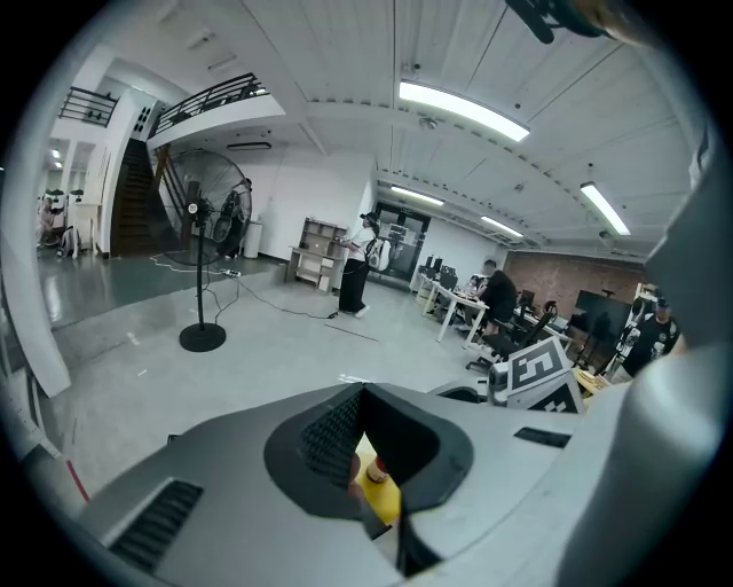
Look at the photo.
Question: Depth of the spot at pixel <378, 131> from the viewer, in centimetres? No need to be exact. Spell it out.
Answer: two hundred nine centimetres

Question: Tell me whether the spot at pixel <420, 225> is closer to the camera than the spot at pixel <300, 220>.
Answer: no

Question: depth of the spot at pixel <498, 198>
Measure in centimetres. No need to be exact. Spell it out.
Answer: two hundred eighty-one centimetres

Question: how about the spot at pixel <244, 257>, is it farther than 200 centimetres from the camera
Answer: yes

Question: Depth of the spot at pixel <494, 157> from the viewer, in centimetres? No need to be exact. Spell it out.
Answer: one hundred sixty-nine centimetres

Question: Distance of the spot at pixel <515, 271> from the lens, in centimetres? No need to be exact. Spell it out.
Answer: four hundred thirteen centimetres

